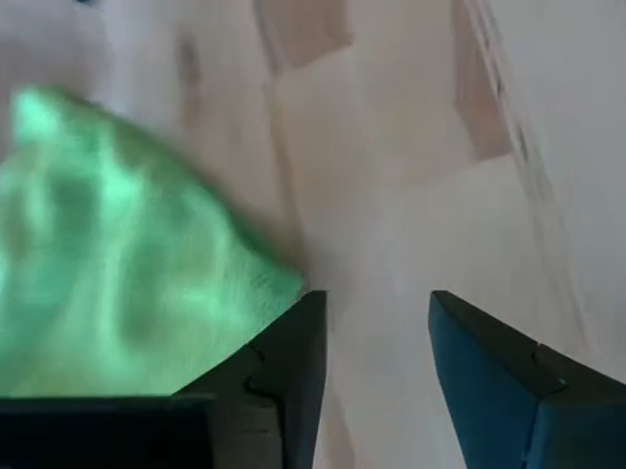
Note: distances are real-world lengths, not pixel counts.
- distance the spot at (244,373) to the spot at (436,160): 0.107 m
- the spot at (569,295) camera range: 0.120 m
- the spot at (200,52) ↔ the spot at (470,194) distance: 0.145 m
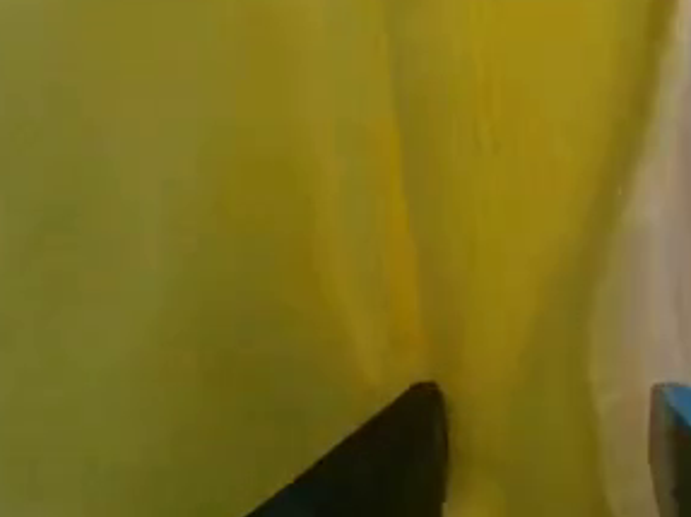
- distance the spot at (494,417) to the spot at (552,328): 0.016 m
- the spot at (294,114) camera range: 0.118 m
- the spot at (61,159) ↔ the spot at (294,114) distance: 0.032 m
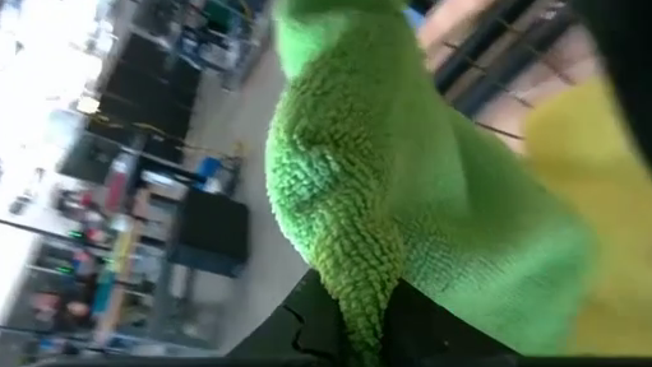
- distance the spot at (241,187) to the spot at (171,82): 1.600 m
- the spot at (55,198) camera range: 3.475 m
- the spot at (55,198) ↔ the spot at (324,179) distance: 4.114 m
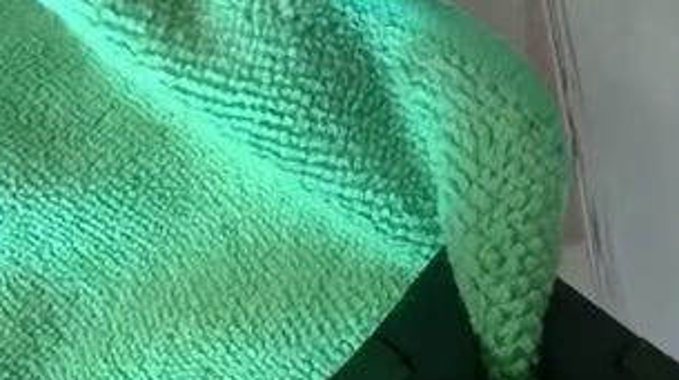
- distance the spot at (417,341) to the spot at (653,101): 0.135 m
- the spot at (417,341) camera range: 0.074 m
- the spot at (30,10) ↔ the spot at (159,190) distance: 0.052 m
